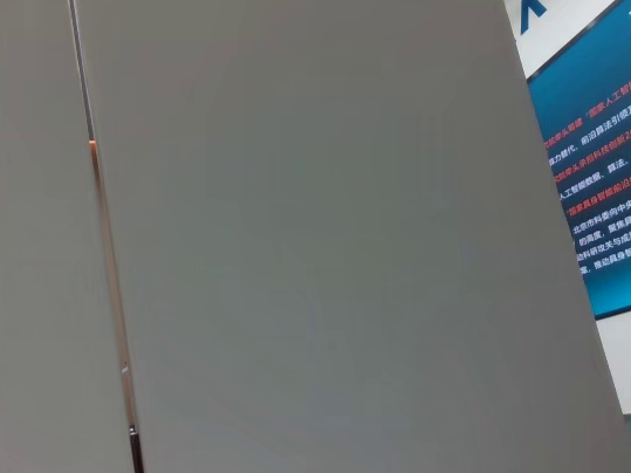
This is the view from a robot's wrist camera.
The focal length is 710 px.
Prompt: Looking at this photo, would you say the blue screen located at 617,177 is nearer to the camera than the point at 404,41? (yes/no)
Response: No

